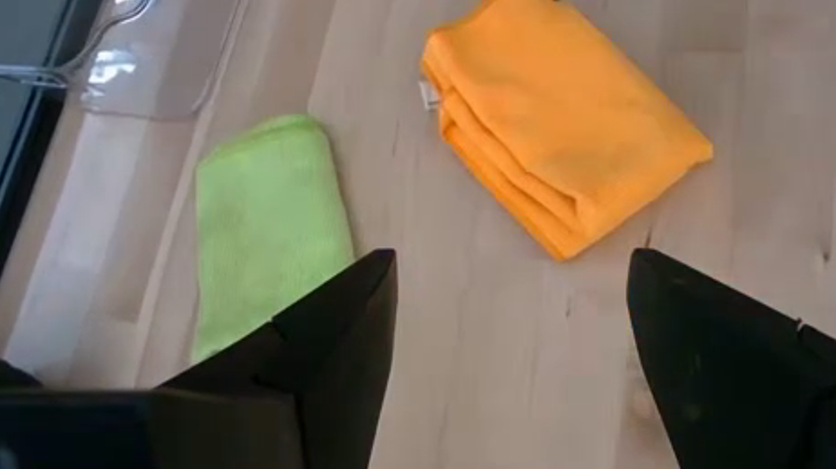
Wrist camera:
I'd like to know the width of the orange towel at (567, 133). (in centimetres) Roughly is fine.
Around 11 centimetres across.
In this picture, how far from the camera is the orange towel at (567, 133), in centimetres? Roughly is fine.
Looks like 33 centimetres.
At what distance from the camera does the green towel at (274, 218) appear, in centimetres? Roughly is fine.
I'd estimate 38 centimetres.
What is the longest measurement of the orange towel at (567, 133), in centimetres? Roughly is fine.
Looks like 16 centimetres.
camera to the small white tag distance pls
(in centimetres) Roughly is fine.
Around 39 centimetres.
